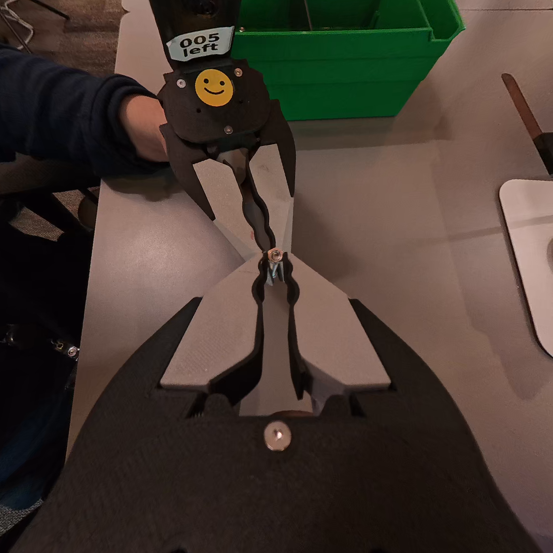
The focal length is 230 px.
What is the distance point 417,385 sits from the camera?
0.210ft

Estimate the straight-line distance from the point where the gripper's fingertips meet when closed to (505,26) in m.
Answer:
0.62

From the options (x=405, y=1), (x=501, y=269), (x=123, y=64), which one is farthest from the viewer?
(x=123, y=64)

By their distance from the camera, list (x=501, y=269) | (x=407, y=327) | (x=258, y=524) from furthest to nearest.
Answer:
1. (x=501, y=269)
2. (x=407, y=327)
3. (x=258, y=524)

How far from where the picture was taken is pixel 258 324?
84mm

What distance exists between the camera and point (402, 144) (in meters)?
0.32

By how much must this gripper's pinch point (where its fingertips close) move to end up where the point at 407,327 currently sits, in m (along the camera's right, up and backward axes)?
(0.140, -0.068, -0.095)

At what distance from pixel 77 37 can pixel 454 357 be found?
2366mm

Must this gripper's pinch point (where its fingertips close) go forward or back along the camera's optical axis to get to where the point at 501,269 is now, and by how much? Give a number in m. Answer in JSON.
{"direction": "forward", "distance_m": 0.118}

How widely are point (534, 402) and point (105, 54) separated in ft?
7.31

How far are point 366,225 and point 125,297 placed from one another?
0.28 m

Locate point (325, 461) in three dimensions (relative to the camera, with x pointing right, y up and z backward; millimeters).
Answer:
(10, -37, -46)

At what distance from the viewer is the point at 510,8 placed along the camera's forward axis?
411 millimetres

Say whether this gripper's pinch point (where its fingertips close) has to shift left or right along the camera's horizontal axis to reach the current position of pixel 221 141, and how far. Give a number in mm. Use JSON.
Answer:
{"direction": "left", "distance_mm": 39}

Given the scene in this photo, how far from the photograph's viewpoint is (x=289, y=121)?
0.32 m

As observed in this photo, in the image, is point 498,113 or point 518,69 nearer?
point 498,113

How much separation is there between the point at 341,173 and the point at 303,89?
0.10 meters

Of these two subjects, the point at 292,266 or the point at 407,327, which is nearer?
the point at 292,266

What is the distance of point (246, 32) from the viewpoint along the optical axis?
0.21 metres

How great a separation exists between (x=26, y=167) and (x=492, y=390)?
2.187 ft

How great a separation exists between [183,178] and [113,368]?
0.632 ft

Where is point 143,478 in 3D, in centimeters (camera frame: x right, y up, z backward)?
(-2.5, -3.8, -4.3)

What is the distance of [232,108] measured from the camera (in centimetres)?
16.3

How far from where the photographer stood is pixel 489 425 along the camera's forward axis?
224 millimetres

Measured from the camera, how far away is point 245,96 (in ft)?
0.54

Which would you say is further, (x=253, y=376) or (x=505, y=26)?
(x=505, y=26)

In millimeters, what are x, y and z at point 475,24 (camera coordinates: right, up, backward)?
(338, 429, -394)
